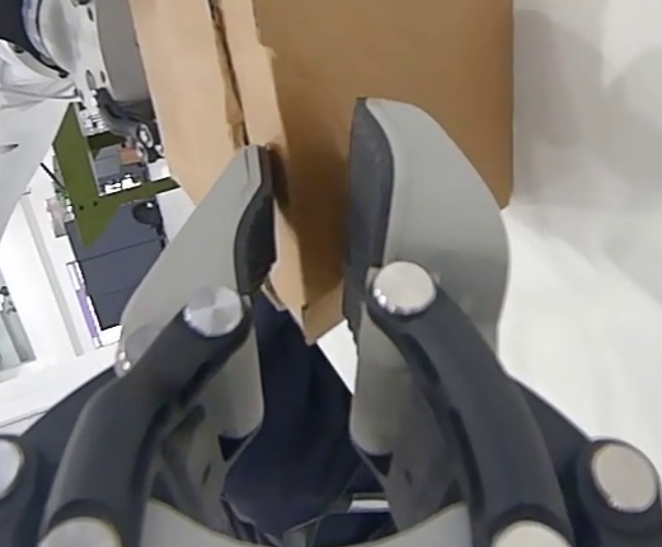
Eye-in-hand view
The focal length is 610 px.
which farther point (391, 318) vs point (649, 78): Point (649, 78).
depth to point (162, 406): 7.8 centimeters.
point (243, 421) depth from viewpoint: 9.4 centimeters.
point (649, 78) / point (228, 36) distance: 9.2 centimeters.
